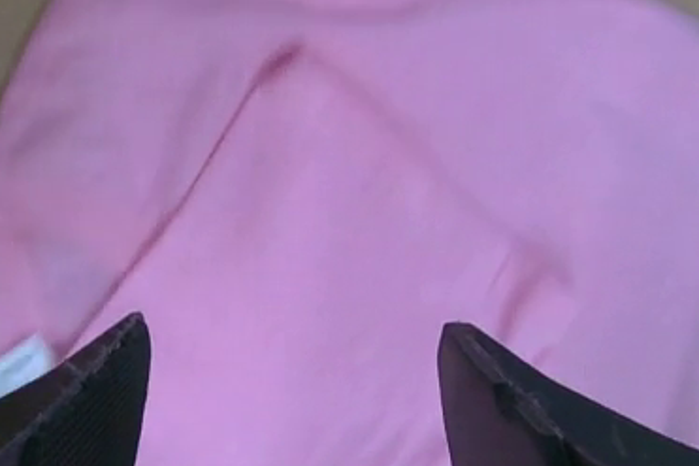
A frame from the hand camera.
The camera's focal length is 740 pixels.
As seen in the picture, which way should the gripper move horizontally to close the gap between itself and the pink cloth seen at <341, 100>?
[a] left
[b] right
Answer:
[b] right
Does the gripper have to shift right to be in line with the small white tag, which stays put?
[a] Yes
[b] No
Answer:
[b] No
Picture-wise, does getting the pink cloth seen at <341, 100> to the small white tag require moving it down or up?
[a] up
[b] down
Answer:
[b] down
